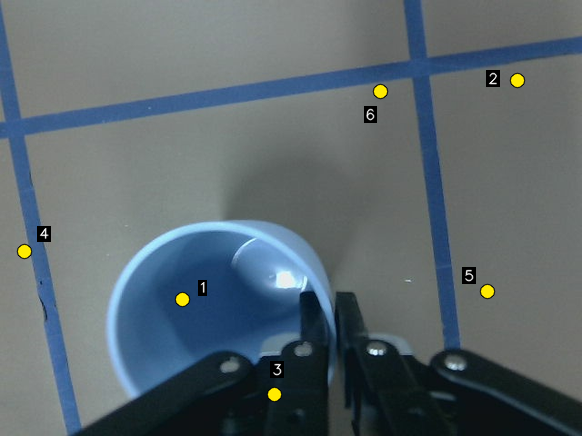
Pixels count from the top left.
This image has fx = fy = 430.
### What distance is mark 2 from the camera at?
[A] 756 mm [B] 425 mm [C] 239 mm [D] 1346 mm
[C]

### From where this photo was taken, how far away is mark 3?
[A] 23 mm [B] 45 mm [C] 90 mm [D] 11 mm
[C]

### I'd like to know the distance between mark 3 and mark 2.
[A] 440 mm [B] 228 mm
[B]

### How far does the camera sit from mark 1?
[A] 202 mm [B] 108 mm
[A]

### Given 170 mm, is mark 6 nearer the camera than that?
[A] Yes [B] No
[B]

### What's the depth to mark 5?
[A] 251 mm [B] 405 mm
[A]

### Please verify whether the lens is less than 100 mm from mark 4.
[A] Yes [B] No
[B]

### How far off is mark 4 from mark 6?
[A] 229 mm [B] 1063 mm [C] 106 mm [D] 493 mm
[A]

